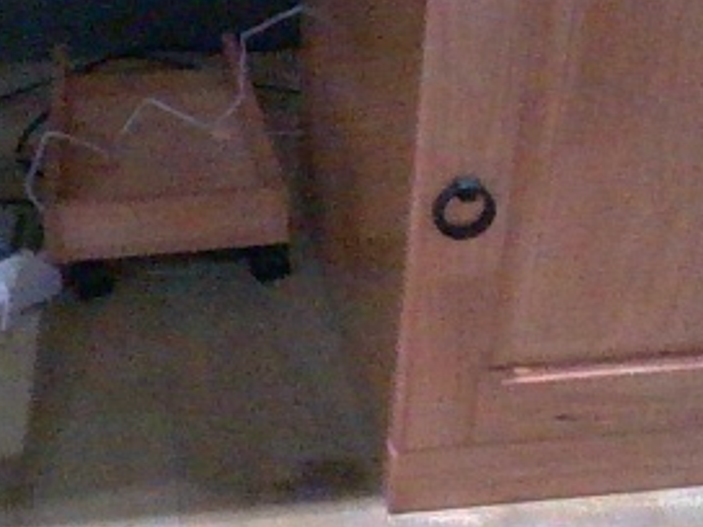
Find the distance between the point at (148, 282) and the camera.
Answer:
1098 mm
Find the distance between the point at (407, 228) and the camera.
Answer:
708 mm
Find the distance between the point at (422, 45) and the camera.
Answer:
633 mm
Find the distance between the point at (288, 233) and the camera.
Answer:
1115 mm
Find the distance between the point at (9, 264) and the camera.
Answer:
1069 mm
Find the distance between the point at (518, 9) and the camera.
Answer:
633 mm
